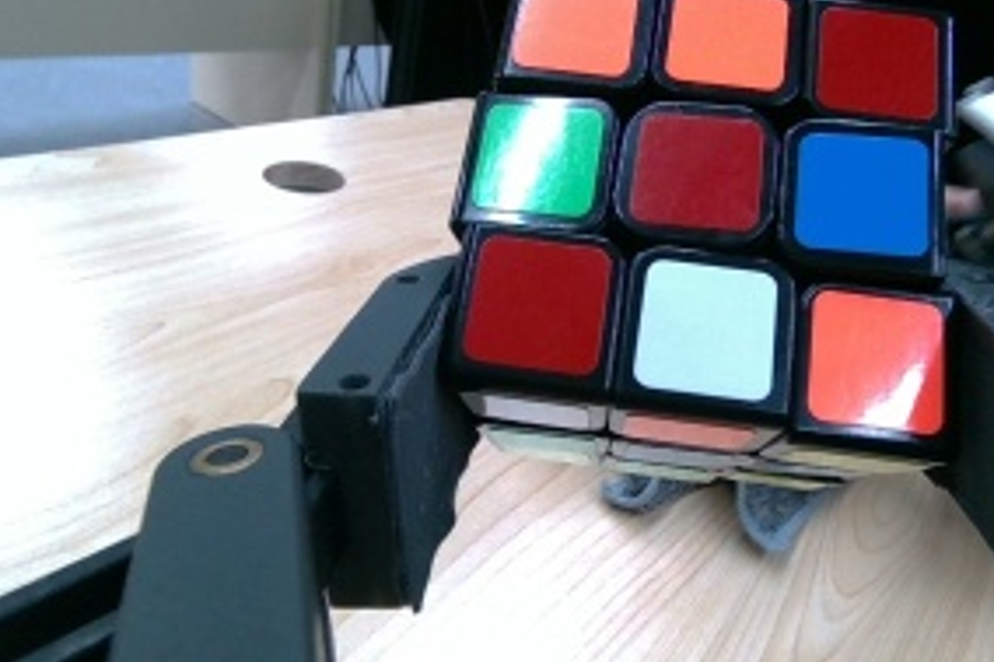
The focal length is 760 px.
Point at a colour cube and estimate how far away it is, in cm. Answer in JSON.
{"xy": [701, 306], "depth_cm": 8.9}
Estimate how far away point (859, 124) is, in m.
0.094
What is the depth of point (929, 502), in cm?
34.6
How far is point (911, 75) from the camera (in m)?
0.096
